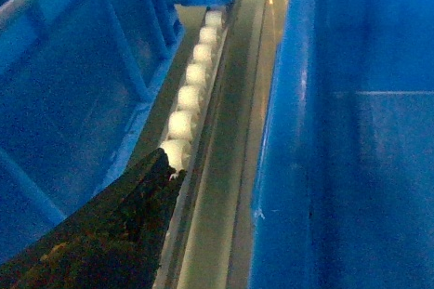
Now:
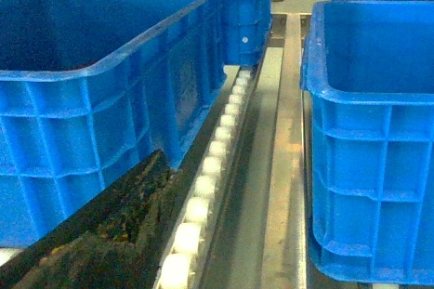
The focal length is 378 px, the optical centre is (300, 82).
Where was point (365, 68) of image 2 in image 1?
[390, 43]
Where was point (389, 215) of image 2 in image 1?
out of view
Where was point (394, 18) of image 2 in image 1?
out of view
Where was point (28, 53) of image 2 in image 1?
out of view
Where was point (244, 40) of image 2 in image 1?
out of view
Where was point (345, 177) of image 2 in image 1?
out of view
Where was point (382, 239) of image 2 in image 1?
out of view
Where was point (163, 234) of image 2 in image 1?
on the gripper
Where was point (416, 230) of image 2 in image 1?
out of view
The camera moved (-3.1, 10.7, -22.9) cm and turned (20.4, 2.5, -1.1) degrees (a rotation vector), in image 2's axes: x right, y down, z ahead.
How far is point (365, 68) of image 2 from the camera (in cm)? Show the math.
In image 1: (390, 43)
Lens distortion: small
Corrected for the turn = (390, 43) rotated by (-20.4, -2.5, 1.1) degrees = (374, 181)
Parallax in y = 181 − 68 = 113 px
Pixels from centre = 181 − 82 = 99 px
Depth = (focal length × move down − pixels from centre × move ahead) ÷ parallax = (378 × 10.7 − 99 × (-22.9)) ÷ 113 = (4044.6 − (-2267.1)) ÷ 113 = 6311.7 ÷ 113 = 55.9 cm
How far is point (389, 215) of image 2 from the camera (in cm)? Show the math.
In image 1: out of view, so can't triangulate
Depth by eye ≈ 26.7 cm
